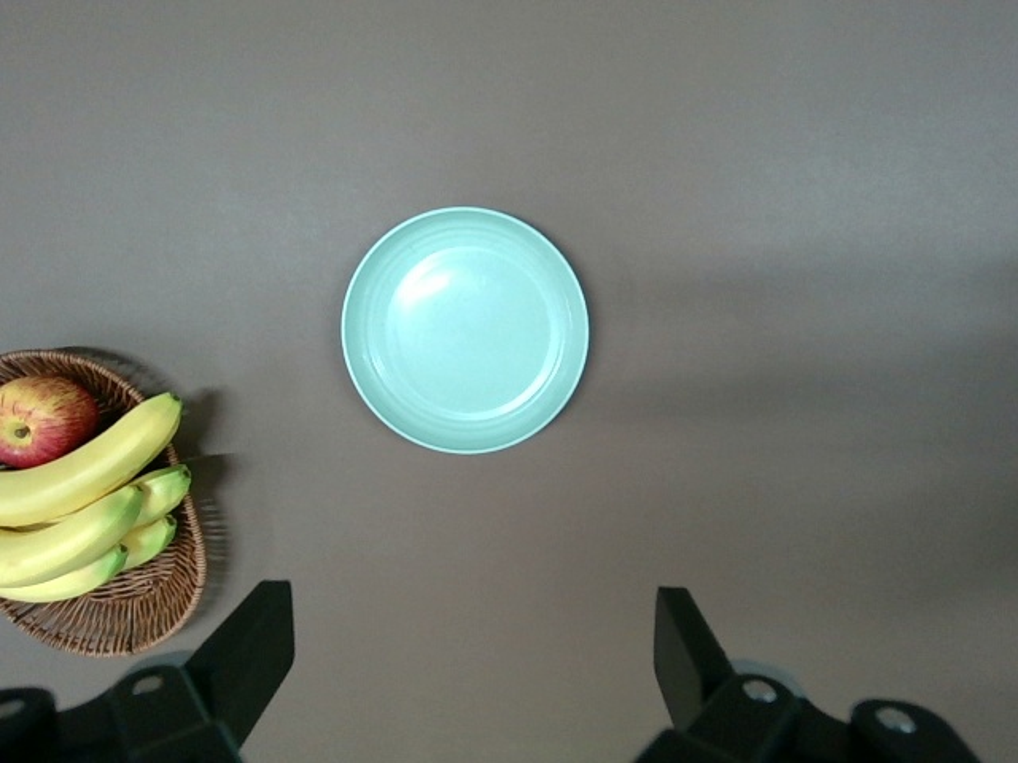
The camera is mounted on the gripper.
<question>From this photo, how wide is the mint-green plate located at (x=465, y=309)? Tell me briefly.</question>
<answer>0.198 m wide.</answer>
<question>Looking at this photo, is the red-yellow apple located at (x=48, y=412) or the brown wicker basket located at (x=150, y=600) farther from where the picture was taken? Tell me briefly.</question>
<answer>I'd go with the brown wicker basket.</answer>
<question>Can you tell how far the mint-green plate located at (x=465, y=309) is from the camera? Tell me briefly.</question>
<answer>The camera is 0.508 m from the mint-green plate located at (x=465, y=309).</answer>
